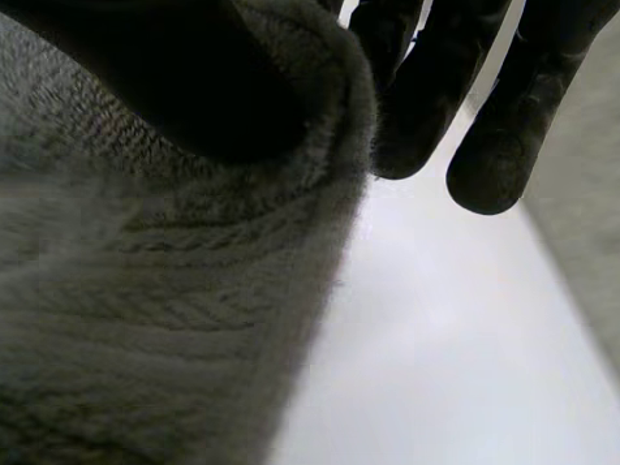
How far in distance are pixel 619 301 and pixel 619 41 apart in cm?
28.0

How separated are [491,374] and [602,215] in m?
0.232

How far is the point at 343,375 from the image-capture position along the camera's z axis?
0.394 metres

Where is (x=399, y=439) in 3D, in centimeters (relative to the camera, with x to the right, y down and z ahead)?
(6.9, 15.9, 39.7)

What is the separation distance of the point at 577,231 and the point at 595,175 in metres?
0.066

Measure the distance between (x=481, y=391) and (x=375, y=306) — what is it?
127mm

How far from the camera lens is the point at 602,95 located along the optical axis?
1.777 feet

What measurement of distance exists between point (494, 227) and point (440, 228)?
91 millimetres

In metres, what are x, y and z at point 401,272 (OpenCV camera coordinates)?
(0.083, 0.036, 0.460)

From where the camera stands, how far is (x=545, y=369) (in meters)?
0.504

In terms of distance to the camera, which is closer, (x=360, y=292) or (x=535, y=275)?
(x=360, y=292)

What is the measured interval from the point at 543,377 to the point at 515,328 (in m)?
0.053

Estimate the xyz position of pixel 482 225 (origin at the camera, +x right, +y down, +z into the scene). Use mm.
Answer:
(187, -7, 551)

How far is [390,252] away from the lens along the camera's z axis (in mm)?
462

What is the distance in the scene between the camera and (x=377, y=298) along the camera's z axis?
43.6 cm

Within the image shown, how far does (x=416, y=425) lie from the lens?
408 millimetres

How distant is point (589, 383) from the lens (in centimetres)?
53.0

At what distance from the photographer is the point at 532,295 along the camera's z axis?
1.785ft

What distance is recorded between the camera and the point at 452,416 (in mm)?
429
